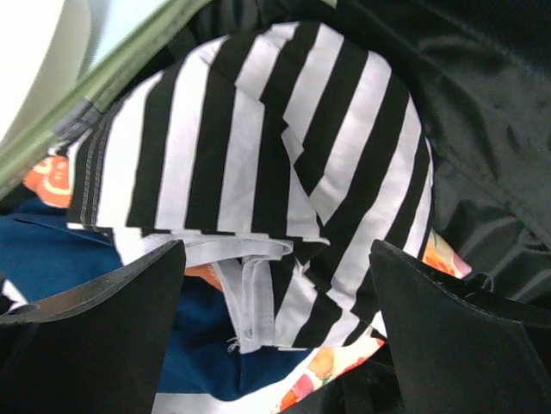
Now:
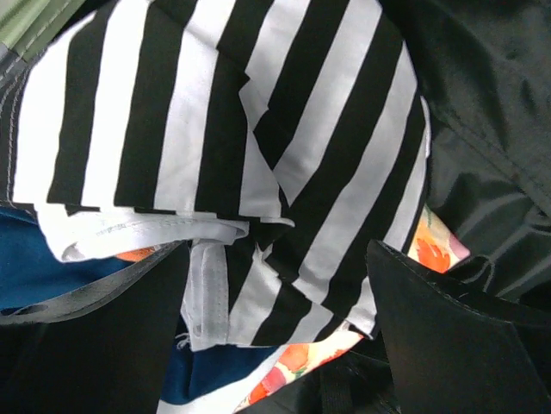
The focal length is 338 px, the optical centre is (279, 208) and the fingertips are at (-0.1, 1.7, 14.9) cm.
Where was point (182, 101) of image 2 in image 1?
[238, 144]
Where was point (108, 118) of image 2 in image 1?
[177, 159]
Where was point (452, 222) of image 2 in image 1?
[455, 243]
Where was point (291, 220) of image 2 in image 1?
[327, 239]
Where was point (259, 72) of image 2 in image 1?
[295, 120]
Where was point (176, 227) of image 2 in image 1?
[233, 246]
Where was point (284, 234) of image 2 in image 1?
[320, 251]
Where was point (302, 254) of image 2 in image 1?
[333, 268]
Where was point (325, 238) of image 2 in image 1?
[352, 255]
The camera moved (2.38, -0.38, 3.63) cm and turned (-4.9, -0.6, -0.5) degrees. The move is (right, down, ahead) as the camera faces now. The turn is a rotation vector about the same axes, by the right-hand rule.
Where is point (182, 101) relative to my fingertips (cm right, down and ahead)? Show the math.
Same point in image 1: (238, 144)
Lens distortion: small
Corrected for the turn = (238, 144) rotated by (4.9, 0.6, 0.5) degrees = (241, 113)
Shift in x = 241 - 182 = 59 px
Pixels from centre = 241 - 279 = -38 px
Depth = (focal length * move right - pixels from centre * move ahead) / shift = (338 * 2.38 - (-38) * 3.63) / 59 = (804.44 - (-137.94)) / 59 = 942.38 / 59 = 16.0 cm
Right of the camera = (x - centre x) * depth / focal length = (182 - 279) * 16.0 / 338 = -4.6 cm
Down from the camera = (y - centre y) * depth / focal length = (101 - 208) * 16.0 / 338 = -5.1 cm
Offset = (right, down, depth) - fingertips = (-4.6, -5.1, 16.0) - (-0.1, 1.7, 14.9) = (-4.5, -6.8, 1.1) cm
Between the fingers? no
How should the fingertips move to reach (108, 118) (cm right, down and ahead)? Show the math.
Same point in image 1: (177, 159)
Lens distortion: small
Corrected for the turn = (177, 159) rotated by (4.9, 0.6, 0.5) degrees = (180, 128)
Shift in x = 180 - 108 = 72 px
Pixels from centre = 180 - 279 = -99 px
Depth = (focal length * move right - pixels from centre * move ahead) / shift = (338 * 2.38 - (-99) * 3.63) / 72 = (804.44 - (-359.37)) / 72 = 1163.81 / 72 = 16.2 cm
Right of the camera = (x - centre x) * depth / focal length = (108 - 279) * 16.2 / 338 = -8.2 cm
Down from the camera = (y - centre y) * depth / focal length = (118 - 208) * 16.2 / 338 = -4.3 cm
Offset = (right, down, depth) - fingertips = (-8.2, -4.3, 16.2) - (-0.1, 1.7, 14.9) = (-8.1, -6.0, 1.3) cm
Between the fingers? no
